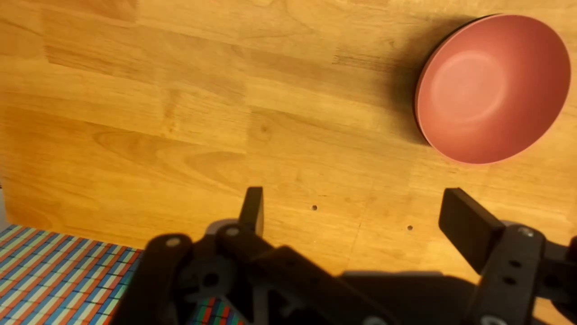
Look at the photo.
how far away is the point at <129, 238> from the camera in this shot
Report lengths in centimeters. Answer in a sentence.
From the lens, the point at <129, 238> is about 58.3 centimeters away.
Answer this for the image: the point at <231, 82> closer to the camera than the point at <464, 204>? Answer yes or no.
no
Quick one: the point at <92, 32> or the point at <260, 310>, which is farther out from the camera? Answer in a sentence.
Comparing how far the point at <260, 310> and the point at <92, 32> are from the camera, the farther is the point at <92, 32>.
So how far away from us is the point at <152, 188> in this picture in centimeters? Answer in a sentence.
The camera sees the point at <152, 188> at a depth of 54.2 centimeters.
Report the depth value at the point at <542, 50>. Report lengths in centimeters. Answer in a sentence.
Judging by eye, the point at <542, 50> is 39.5 centimeters from the camera.
